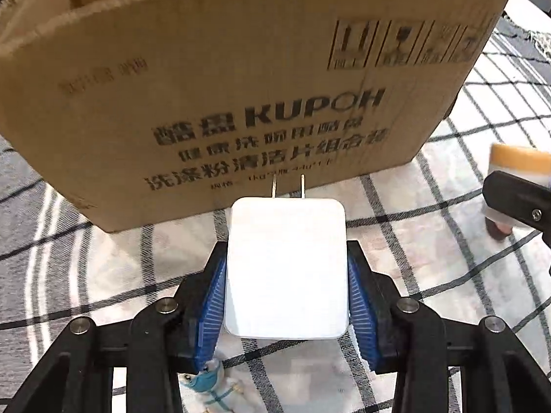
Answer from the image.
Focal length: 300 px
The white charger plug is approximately 4 cm in width.
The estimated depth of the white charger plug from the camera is 10 cm.
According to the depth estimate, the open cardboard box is 10 cm from the camera.
